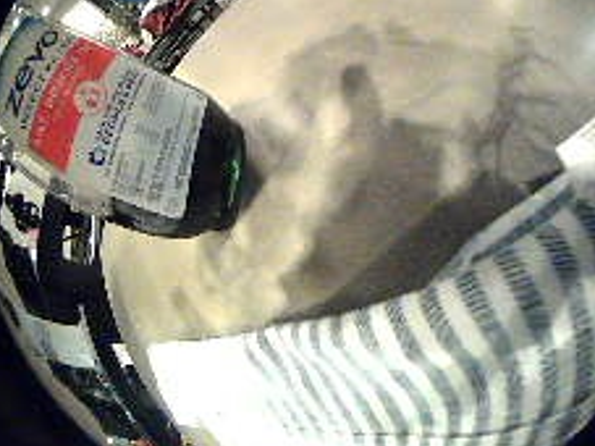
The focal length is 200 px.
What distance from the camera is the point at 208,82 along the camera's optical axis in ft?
0.519

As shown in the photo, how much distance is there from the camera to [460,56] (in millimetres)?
54

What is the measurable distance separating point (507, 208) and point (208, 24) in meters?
2.761

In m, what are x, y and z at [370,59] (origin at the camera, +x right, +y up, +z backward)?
(0.039, 0.090, -0.080)

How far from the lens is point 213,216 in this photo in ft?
0.340

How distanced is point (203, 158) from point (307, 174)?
0.168 feet

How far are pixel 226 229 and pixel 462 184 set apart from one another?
12.2 cm

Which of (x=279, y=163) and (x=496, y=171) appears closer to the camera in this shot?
(x=496, y=171)

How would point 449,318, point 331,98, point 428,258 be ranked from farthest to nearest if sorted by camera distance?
point 331,98
point 428,258
point 449,318

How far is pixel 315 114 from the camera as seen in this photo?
9.4 cm

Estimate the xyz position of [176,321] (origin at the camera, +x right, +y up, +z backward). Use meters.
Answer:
(-0.094, -0.081, -0.140)

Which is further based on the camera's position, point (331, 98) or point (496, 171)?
point (331, 98)

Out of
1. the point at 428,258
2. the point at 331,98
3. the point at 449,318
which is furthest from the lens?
the point at 331,98

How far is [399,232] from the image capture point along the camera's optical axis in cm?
7.2

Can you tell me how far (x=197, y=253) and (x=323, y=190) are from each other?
9.6 cm

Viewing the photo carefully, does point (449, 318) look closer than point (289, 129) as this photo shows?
Yes

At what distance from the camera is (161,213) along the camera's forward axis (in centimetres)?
7.9

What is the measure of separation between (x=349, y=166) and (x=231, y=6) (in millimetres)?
350

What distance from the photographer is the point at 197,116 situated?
0.271ft

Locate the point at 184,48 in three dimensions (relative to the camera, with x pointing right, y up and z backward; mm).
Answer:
(-1343, 1735, -1449)

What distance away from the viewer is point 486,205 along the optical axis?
0.055m

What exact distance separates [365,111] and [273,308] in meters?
0.106

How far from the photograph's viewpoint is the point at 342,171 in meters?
0.085
